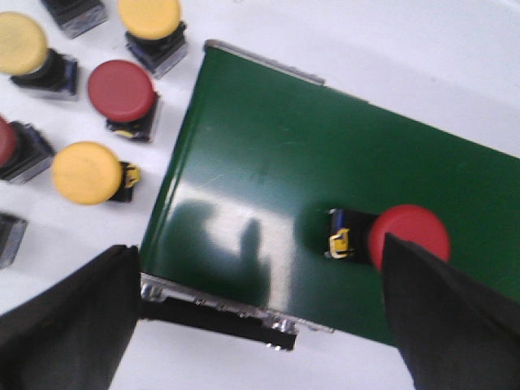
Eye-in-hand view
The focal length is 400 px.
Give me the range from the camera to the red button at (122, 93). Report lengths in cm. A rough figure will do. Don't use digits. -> Twenty-four centimetres.
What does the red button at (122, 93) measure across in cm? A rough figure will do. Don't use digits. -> Four centimetres.
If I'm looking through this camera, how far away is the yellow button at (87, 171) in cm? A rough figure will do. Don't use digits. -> Twenty-three centimetres.
